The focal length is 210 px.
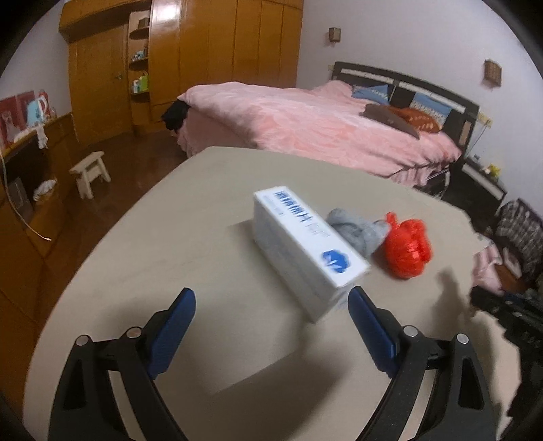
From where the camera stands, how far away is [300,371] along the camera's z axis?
117 mm

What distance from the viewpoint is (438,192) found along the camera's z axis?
4.152ft

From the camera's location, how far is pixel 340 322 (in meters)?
0.15

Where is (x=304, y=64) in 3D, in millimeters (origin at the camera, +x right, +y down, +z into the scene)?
(529, -2640, 2486)

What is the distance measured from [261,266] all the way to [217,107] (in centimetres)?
74.6

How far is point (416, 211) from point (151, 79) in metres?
2.95

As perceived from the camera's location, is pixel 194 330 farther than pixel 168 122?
No

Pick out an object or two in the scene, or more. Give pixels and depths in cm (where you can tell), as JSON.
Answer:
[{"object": "white box", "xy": [305, 251], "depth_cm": 12.8}, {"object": "low wooden cabinet", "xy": [20, 210]}, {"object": "small pale stool", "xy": [90, 171]}]

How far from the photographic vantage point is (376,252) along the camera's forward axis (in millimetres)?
205

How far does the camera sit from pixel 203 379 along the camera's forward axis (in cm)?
10.7

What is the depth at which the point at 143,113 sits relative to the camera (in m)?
2.12

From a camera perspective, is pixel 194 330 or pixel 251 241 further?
pixel 251 241

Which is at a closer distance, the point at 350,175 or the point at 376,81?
the point at 350,175

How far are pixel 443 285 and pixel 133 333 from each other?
27.6 centimetres

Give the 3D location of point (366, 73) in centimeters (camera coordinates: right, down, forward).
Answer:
(113.6, -190.1, 176.8)

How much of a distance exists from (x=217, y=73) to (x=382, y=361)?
10.316 feet

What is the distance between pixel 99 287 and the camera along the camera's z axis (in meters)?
0.14

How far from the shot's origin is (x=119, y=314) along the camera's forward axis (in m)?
0.13
